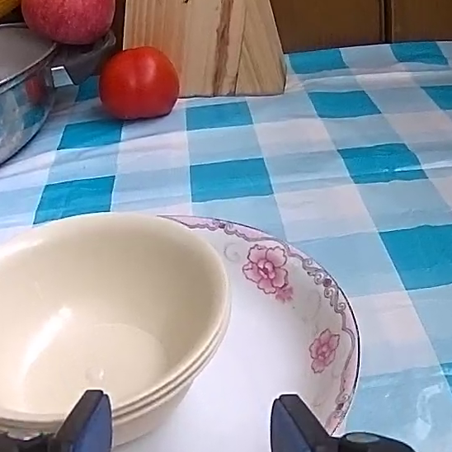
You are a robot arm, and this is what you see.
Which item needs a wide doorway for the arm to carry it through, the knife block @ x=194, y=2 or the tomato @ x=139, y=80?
the knife block
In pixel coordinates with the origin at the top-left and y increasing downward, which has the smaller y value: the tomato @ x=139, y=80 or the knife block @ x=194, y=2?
the knife block
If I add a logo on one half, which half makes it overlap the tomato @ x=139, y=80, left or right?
left
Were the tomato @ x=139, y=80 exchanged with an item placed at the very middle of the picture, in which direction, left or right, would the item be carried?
left
